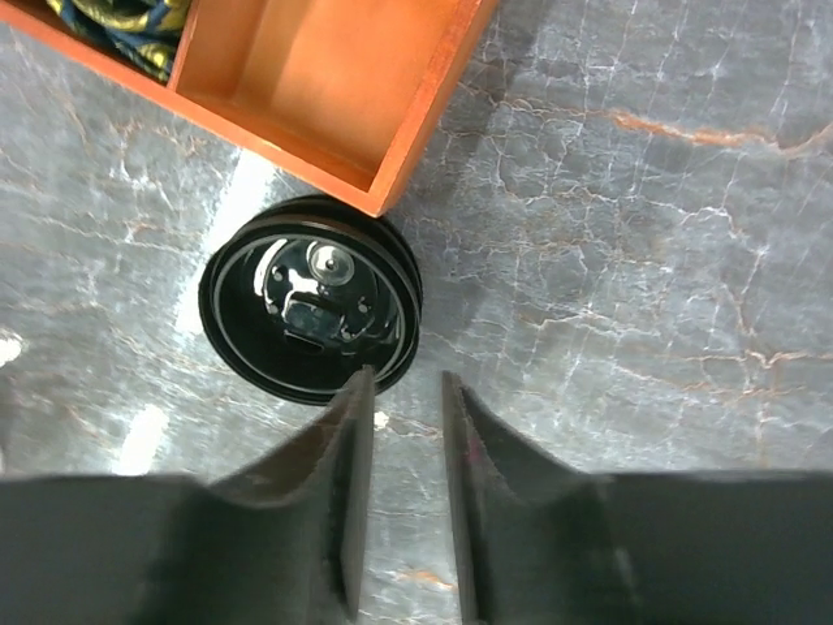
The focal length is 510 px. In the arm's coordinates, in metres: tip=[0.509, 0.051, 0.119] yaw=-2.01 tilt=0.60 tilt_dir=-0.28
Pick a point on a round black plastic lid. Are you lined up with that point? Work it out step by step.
Round black plastic lid: pixel (310, 296)
Going straight down, the gripper lands at: (423, 327)
Error right in the image ≈ -0.052 m
Error up in the image ≈ 0.007 m
Image right, in the arm's axes = (cos(yaw), sin(yaw)) = (cos(-2.01), sin(-2.01)) = (-0.425, -0.905)
Image up, in the arm's axes = (-sin(yaw), cos(yaw)) = (0.905, -0.425)
Move = error right * image right + error up * image up = -0.052 * (-0.425, -0.905) + 0.007 * (0.905, -0.425) = (0.028, 0.044) m
New position = tip + move = (0.509, 0.051) + (0.028, 0.044) = (0.537, 0.095) m
Length of the move = sqrt(0.028^2 + 0.044^2) = 0.052 m
Lined up (within 0.02 m)? 0.052 >= 0.02, so no
